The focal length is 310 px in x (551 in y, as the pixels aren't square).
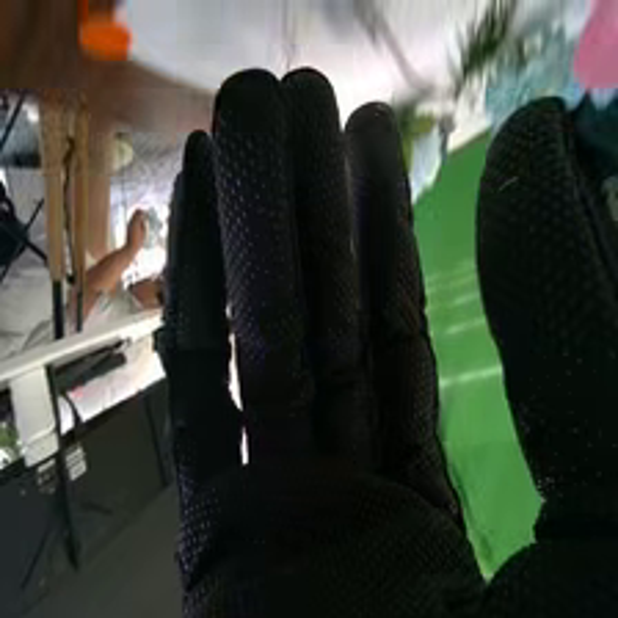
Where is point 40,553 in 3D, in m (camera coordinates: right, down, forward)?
(-0.490, 0.250, 0.558)

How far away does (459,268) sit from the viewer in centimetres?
128.3

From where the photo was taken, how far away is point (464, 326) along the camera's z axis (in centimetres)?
129.7

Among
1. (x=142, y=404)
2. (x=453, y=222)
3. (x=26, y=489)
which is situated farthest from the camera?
(x=453, y=222)

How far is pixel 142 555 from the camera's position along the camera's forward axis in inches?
26.81

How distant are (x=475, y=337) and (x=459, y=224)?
0.895 feet

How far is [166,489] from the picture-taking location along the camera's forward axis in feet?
2.448

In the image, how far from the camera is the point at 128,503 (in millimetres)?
678

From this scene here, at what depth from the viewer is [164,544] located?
72.1cm

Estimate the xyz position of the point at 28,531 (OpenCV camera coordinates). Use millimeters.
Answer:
(-504, 225, 551)

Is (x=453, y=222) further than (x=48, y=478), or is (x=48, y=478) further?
(x=453, y=222)

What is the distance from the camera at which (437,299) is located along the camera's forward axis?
132.8 centimetres

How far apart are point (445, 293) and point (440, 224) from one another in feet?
0.542

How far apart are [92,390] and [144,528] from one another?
0.205m

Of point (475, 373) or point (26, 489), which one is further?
point (475, 373)

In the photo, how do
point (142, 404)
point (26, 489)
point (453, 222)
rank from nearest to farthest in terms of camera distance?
point (26, 489)
point (142, 404)
point (453, 222)

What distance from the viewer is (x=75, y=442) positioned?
62.3 centimetres

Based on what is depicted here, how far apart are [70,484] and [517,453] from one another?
1482 millimetres

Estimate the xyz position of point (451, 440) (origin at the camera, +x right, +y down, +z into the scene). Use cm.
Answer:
(60.5, 32.6, 135.0)

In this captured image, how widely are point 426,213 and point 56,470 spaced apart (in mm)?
1273

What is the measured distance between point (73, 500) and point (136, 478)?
118mm

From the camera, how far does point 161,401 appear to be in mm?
771

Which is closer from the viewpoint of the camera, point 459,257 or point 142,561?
point 142,561
